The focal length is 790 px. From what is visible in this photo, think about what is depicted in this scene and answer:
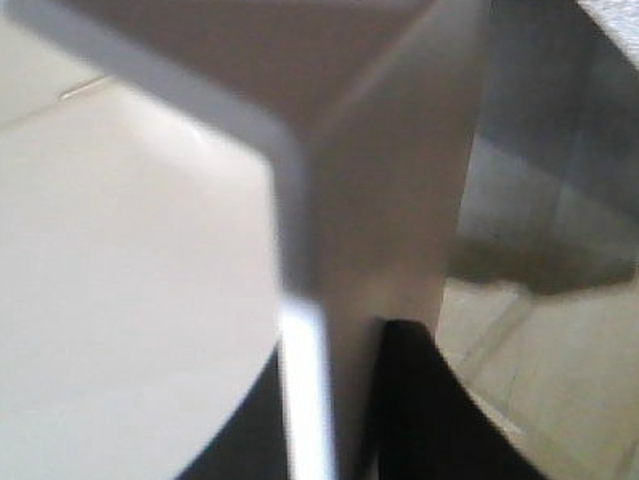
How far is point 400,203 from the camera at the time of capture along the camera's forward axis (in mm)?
137

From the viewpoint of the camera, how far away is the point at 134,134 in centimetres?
53.7

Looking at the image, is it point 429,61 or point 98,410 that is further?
point 98,410

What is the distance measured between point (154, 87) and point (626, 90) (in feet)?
2.19

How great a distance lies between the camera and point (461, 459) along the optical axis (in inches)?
3.20

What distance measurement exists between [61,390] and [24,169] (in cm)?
19.3

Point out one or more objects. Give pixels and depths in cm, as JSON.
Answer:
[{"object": "bin", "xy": [61, 305], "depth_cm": 33.5}, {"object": "thin white wall", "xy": [313, 450], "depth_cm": 8.4}]

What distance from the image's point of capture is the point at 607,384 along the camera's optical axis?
74.2 cm

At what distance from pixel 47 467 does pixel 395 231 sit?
17.9cm

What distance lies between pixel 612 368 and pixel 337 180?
0.71 m

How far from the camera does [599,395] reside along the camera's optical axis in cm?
75.0

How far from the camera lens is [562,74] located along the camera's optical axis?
2.261 feet

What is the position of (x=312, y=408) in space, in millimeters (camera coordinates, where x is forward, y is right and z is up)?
(91, -1, -19)

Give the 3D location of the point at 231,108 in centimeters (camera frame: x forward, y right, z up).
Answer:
(7.6, -0.8, 1.3)

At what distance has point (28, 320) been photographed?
0.32 m

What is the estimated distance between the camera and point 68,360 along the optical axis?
30.5 centimetres

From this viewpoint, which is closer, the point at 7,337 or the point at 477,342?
the point at 7,337

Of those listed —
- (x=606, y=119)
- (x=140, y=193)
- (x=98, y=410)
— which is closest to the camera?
(x=98, y=410)
